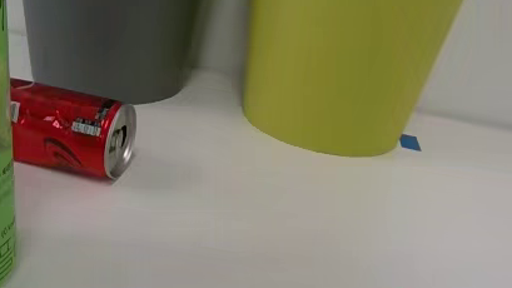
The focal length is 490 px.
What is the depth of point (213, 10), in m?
0.563
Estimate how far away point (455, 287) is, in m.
0.287
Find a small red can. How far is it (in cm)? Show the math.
Location: (43, 125)
Opposite edges: (60, 168), (76, 93)
Size in the image = √((76 − 60)² + (168 − 93)²) = 77 px
True size ≈ 5.1 cm
Distance = focal length × true size ÷ size in the image = 490 × 5.1 ÷ 77 = 32.5 cm
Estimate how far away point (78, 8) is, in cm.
41.1
